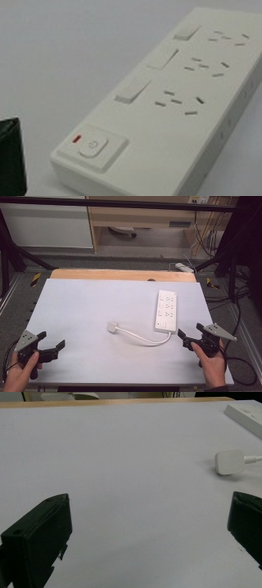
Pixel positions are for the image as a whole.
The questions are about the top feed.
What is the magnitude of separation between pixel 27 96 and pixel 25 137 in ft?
0.181

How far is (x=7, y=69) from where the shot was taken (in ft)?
1.171

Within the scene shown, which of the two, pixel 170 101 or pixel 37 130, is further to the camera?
pixel 37 130

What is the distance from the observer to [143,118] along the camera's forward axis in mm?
224

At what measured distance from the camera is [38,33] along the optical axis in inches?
16.15

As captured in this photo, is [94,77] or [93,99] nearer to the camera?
[93,99]

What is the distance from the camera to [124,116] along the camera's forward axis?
22.8cm

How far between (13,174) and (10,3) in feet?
1.544

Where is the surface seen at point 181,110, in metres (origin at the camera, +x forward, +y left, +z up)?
(0.223, -0.033, -0.008)

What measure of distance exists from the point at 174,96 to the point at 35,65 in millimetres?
178

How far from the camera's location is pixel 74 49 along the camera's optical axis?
36.5 cm

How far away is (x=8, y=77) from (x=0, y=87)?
1.5 centimetres

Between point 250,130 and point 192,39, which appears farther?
point 192,39

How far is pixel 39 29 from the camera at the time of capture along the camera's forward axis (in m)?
0.420

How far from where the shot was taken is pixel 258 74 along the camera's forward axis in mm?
259

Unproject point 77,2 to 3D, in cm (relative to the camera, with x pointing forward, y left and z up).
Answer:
(46.5, 7.1, 12.8)

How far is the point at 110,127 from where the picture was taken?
222 mm

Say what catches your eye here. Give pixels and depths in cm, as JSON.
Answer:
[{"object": "strip", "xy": [187, 89], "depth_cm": 23.9}]
